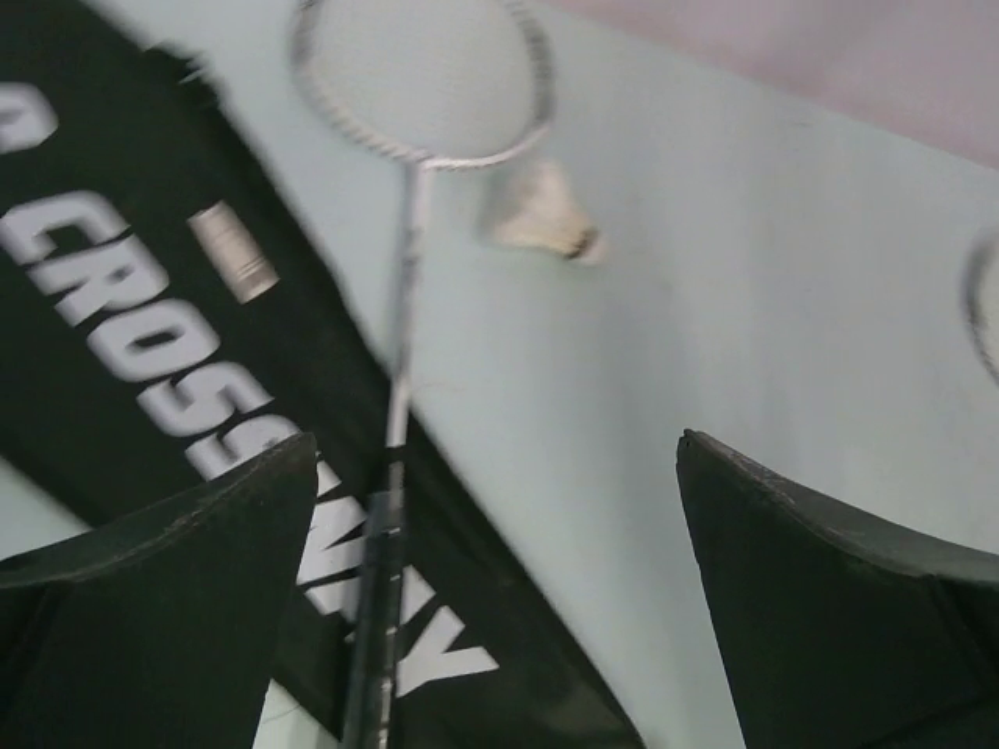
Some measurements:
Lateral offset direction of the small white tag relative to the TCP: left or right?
left
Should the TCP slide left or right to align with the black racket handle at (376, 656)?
left
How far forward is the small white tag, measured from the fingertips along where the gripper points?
8 inches
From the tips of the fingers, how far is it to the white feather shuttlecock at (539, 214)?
12 inches
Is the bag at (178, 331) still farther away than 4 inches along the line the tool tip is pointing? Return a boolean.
true
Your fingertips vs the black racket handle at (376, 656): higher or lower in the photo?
higher
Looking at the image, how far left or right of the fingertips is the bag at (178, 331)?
7 inches to the left
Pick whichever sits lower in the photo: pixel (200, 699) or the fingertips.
pixel (200, 699)
